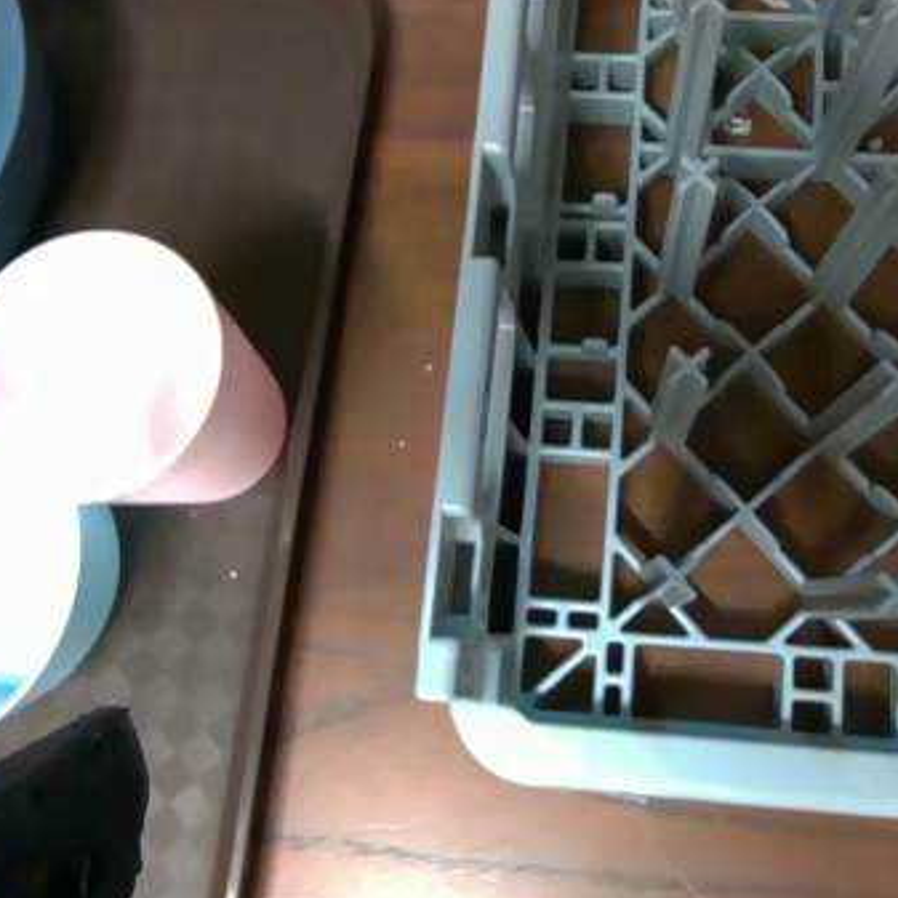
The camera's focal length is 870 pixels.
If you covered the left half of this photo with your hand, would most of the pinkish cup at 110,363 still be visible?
no
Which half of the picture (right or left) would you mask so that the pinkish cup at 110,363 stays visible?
right
